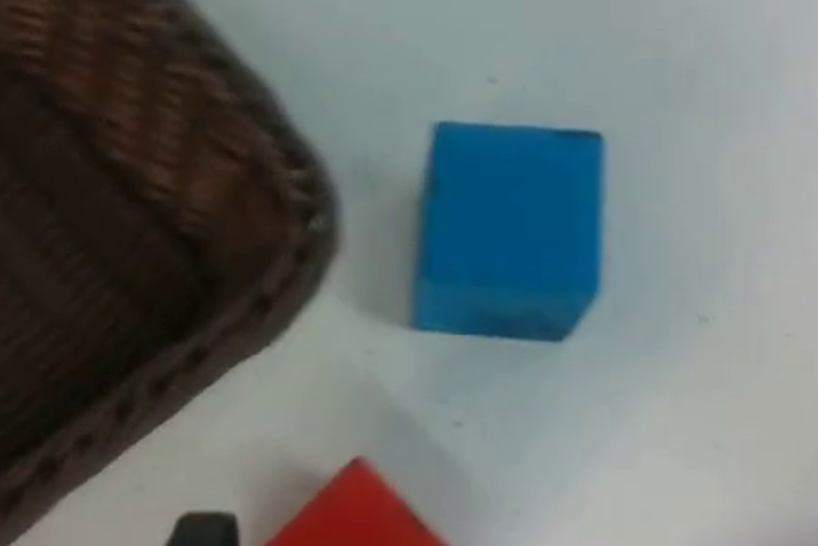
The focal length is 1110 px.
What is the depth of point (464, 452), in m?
0.335
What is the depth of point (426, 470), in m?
0.334
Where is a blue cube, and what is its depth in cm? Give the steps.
Location: (509, 244)
Endpoints: (502, 335), (518, 128)
Size in pixels = sqrt((518 - 502)**2 + (335 - 128)**2) = 208 px
True size ~ 6.3 cm
Distance = focal length * true size / size in pixels = 1110 * 6.3 / 208 = 33.6 cm
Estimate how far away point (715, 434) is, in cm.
33.0
